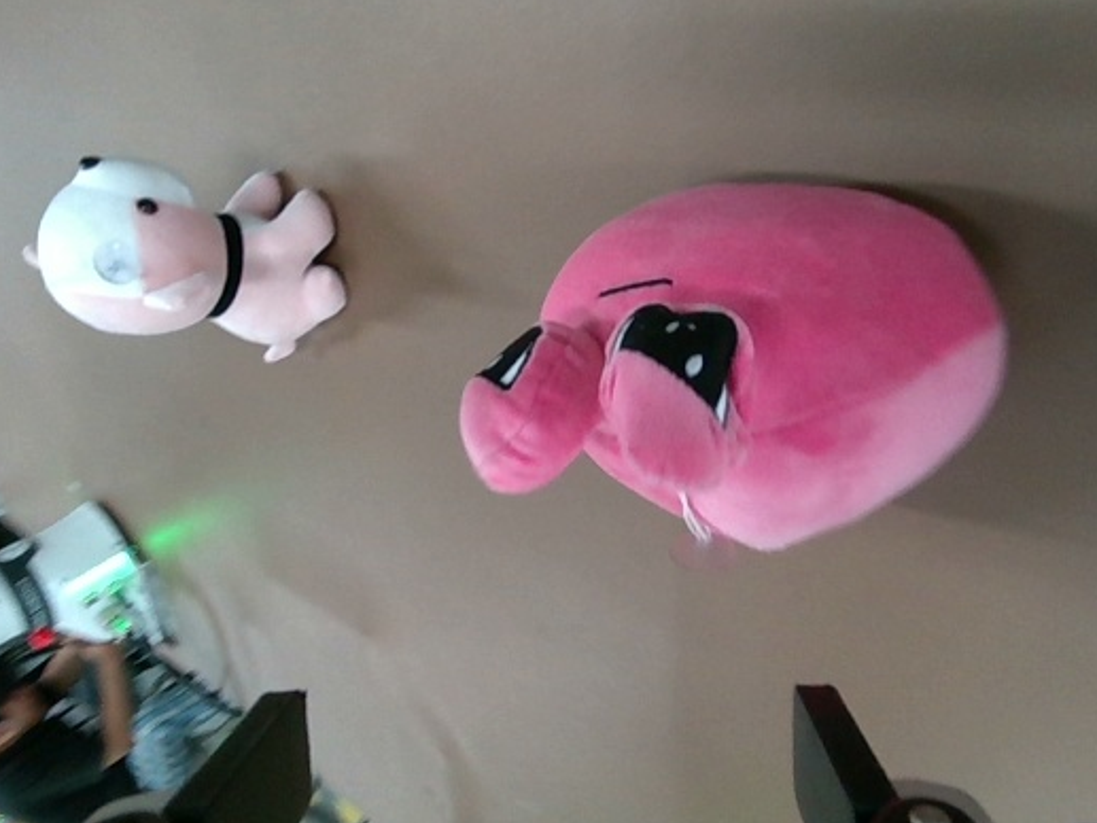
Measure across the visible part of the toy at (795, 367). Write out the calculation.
True size ~ 16.9 cm
Endpoints: (541, 309), (986, 411)
Size in the image = sqrt((986 - 541)**2 + (411 - 309)**2) = 457 px
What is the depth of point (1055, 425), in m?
0.344
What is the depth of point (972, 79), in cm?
31.3
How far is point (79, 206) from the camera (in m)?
0.483
